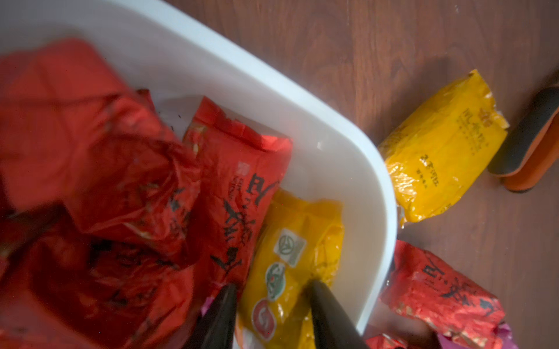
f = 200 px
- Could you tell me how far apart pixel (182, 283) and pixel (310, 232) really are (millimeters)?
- 56 millimeters
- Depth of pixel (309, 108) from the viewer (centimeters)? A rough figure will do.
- 7 centimeters
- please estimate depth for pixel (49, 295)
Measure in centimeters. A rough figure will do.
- 7 centimeters
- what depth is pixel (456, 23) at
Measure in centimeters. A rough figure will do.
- 16 centimeters
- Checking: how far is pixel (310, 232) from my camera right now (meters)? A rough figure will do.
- 0.09 meters
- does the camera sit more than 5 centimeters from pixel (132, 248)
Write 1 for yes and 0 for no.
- 1
